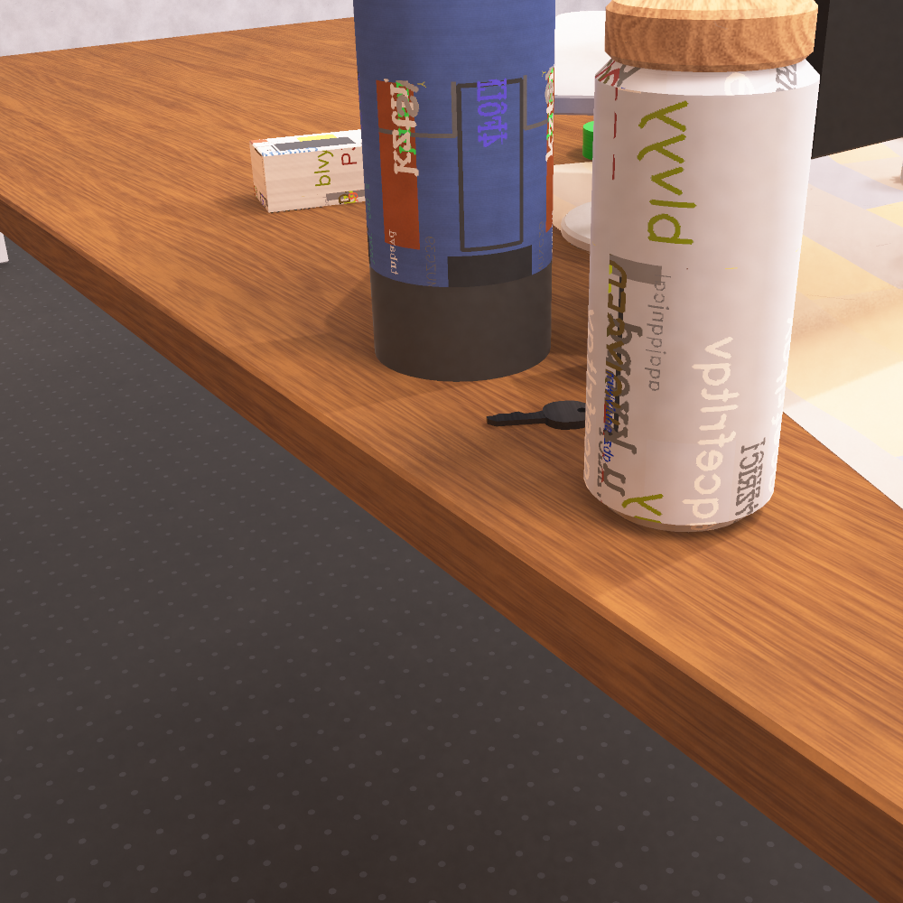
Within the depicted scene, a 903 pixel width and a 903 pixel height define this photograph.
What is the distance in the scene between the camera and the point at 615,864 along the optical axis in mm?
1035

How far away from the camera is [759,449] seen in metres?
0.35

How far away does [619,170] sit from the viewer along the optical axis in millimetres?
321

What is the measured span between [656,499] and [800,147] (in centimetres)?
10.9

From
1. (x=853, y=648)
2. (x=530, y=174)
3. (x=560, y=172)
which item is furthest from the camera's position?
(x=560, y=172)

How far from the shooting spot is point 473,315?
1.512 feet

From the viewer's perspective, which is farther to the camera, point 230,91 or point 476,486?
point 230,91

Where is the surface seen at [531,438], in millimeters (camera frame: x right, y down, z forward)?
(29, -5, 426)

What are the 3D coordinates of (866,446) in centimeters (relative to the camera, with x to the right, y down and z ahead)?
(14.6, -0.2, 41.3)

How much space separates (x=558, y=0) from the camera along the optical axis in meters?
3.93

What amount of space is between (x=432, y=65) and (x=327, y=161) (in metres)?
0.29

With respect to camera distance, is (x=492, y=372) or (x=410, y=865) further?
(x=410, y=865)

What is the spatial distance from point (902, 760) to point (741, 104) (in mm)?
166

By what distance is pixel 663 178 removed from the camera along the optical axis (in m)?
0.31

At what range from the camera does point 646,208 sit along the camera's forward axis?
0.32m

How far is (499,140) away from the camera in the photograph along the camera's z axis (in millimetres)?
433

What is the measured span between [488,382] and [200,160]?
0.45 m
